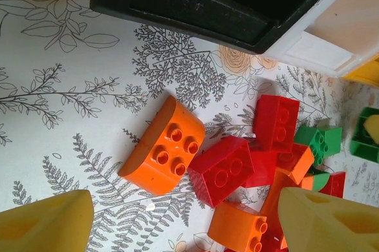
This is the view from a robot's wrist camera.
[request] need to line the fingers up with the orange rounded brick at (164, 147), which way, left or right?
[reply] left
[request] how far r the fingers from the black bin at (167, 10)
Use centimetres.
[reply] ~9.3 centimetres
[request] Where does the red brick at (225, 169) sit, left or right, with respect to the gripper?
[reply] right
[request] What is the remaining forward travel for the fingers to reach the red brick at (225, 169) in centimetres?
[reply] ~8.0 centimetres
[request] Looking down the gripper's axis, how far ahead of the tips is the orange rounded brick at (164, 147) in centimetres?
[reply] ~6.0 centimetres
